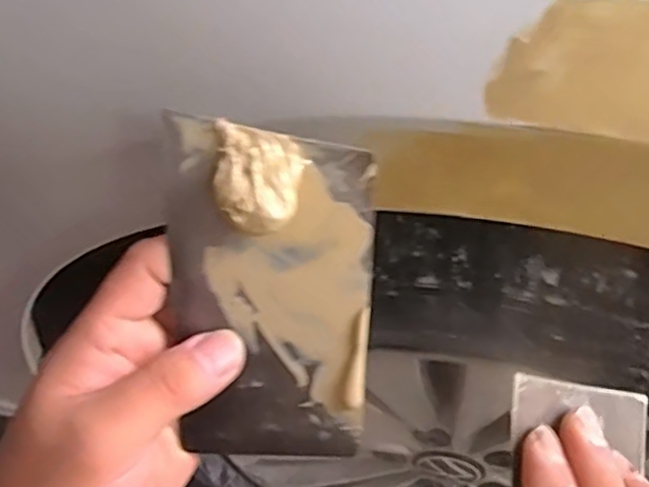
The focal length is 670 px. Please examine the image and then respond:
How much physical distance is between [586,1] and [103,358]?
214mm

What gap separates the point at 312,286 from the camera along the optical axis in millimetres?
250

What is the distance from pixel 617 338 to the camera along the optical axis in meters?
0.373

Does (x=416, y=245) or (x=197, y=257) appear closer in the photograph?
(x=197, y=257)

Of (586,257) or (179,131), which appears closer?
(179,131)

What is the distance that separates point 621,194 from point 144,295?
19.0cm

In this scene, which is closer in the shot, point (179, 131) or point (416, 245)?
point (179, 131)

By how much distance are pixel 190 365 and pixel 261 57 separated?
0.417ft

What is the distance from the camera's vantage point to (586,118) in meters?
0.250

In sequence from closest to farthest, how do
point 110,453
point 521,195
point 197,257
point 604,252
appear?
1. point 110,453
2. point 197,257
3. point 521,195
4. point 604,252

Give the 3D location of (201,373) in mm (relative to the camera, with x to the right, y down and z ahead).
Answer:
(-44, 47, 245)

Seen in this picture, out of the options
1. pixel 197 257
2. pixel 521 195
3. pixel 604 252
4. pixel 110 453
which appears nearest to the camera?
pixel 110 453

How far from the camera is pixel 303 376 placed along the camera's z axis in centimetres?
26.3

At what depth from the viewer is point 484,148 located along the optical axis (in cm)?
26.9

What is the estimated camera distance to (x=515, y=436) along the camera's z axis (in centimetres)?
23.9

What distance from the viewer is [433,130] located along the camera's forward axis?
0.881ft

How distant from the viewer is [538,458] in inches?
8.86

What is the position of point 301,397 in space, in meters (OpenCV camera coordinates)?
(-0.009, 0.061, 0.267)

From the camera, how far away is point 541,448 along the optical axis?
0.746 feet

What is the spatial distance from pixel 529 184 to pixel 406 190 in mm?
52

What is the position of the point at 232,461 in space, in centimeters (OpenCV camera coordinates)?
(-9.3, 22.1, 68.3)

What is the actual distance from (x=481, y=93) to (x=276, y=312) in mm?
114

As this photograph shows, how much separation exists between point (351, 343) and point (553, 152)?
4.31 inches
